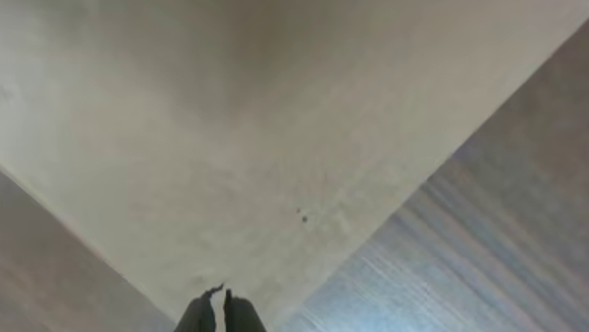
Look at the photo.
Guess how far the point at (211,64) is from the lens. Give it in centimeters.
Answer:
12 centimeters.
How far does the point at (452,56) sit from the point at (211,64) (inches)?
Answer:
2 inches.
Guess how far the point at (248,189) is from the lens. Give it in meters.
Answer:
0.13 meters.
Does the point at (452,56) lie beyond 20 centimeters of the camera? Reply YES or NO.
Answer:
NO.
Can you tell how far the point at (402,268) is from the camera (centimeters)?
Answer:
25 centimeters.
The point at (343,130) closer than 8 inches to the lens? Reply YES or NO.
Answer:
YES.
